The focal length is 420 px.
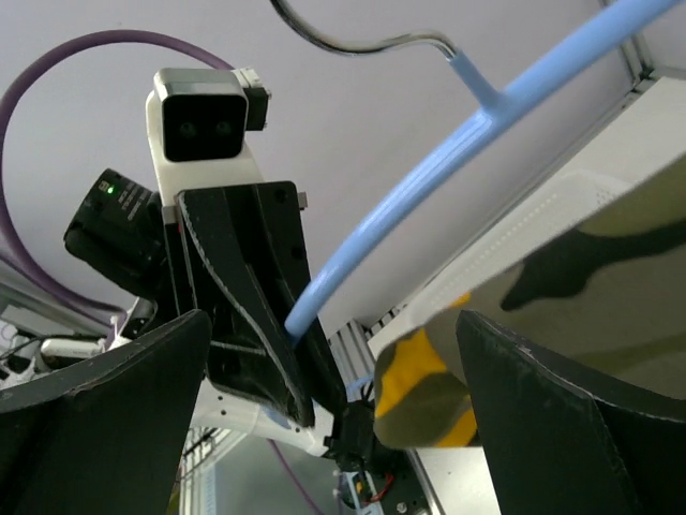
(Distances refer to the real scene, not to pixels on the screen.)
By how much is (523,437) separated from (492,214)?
0.806 m

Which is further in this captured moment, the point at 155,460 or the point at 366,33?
the point at 366,33

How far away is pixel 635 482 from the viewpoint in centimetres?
6.2

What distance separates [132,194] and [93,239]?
0.041 metres

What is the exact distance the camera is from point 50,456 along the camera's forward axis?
0.068m

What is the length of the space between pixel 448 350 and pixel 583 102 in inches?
30.04

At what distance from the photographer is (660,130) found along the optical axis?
2.126 feet

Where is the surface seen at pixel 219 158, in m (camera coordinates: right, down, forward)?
(-0.069, -0.057, 0.234)

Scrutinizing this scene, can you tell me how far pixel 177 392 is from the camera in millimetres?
120

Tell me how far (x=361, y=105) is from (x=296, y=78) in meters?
0.112

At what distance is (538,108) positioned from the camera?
75.5cm

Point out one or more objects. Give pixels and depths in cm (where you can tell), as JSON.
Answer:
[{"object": "trousers", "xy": [557, 290], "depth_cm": 19.2}, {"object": "hanger", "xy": [461, 140]}]

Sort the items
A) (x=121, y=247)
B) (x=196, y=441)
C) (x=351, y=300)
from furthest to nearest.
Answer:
(x=196, y=441)
(x=351, y=300)
(x=121, y=247)

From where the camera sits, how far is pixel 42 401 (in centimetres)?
7.1

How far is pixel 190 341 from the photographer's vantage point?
5.14 inches

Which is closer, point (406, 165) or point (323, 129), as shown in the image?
point (323, 129)

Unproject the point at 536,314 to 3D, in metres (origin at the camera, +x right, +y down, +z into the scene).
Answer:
(0.091, 0.025, 0.196)

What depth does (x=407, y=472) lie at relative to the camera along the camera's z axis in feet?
2.035
